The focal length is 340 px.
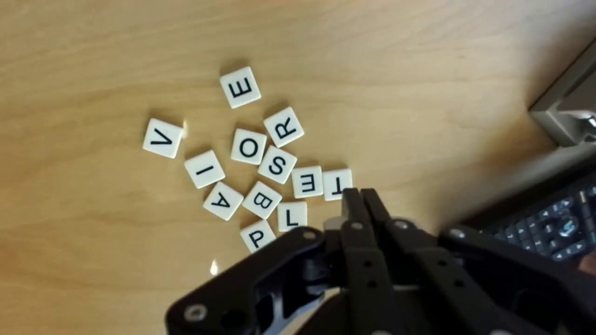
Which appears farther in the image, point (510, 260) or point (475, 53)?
point (475, 53)

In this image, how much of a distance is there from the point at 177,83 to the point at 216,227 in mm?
90

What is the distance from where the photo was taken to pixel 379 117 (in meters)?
0.21

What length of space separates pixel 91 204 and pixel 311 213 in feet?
0.44

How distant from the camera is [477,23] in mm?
203

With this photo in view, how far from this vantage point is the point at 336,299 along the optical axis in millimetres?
93

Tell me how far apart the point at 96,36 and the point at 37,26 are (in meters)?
0.03

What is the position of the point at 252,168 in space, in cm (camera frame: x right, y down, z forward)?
(-2.9, -0.1, 21.0)

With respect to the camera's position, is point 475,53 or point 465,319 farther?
point 475,53

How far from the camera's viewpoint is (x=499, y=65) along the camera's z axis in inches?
8.30

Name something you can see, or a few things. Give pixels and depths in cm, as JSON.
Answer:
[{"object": "worktop", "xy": [92, 232], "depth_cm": 20.9}, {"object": "black remote", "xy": [549, 225], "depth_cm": 21.2}]

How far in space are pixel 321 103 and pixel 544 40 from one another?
14.2 centimetres

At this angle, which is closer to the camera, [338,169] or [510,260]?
[510,260]

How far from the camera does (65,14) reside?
17.7 centimetres

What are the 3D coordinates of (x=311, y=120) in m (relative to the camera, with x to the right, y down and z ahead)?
(0.007, -0.030, 0.207)

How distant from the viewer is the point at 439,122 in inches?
8.51

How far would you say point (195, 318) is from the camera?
84mm

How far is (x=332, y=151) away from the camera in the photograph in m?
0.21
